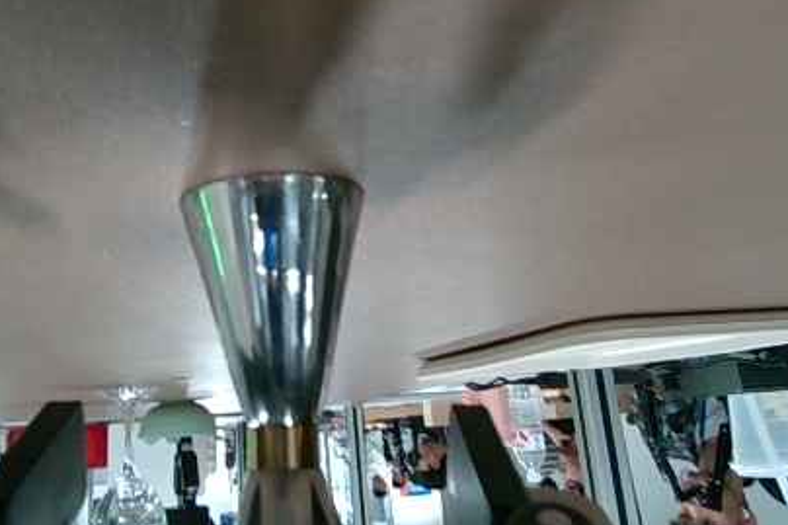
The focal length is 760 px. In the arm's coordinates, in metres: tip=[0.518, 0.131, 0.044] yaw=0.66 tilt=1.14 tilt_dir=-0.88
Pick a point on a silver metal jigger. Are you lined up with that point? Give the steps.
Silver metal jigger: pixel (270, 235)
Where the gripper would land if lowered straight down: (249, 218)
Offset right in the picture ≈ 0.006 m
Offset up in the picture ≈ 0.027 m, ignoring height (the point only appears below the landing spot because of the viewpoint)
Picture right, in the arm's axes = (cos(yaw), sin(yaw)) = (cos(0.66), sin(0.66)) = (0.790, 0.613)
Picture up, in the arm's axes = (-sin(yaw), cos(yaw)) = (-0.613, 0.790)
Move = offset right * picture right + offset up * picture up = 0.006 * (0.790, 0.613) + 0.027 * (-0.613, 0.790) = (-0.012, 0.025) m
Goal = tip + move = (0.518, 0.131) + (-0.012, 0.025) = (0.506, 0.156) m
Distance to move = sqrt((-0.012)^2 + 0.025^2) = 0.028 m
Lined up (within 0.02 m)? 0.028 >= 0.02, so no
